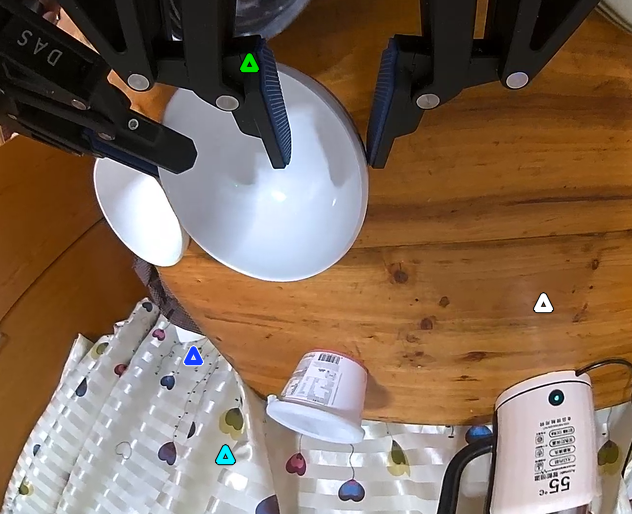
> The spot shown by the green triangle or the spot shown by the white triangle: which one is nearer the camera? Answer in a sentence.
Comparing how far the spot shown by the green triangle and the spot shown by the white triangle are from the camera, the nearer is the spot shown by the green triangle.
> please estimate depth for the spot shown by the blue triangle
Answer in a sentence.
The camera is separated from the spot shown by the blue triangle by 0.831 meters.
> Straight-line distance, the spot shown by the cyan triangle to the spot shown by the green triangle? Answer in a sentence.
A straight line from the spot shown by the cyan triangle to the spot shown by the green triangle would be 0.667 meters long.
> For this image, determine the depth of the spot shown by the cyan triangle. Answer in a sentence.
The distance between the lens and the spot shown by the cyan triangle is 0.510 meters.
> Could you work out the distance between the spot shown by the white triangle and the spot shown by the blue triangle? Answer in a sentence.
The distance of the spot shown by the white triangle from the spot shown by the blue triangle is about 0.887 meters.
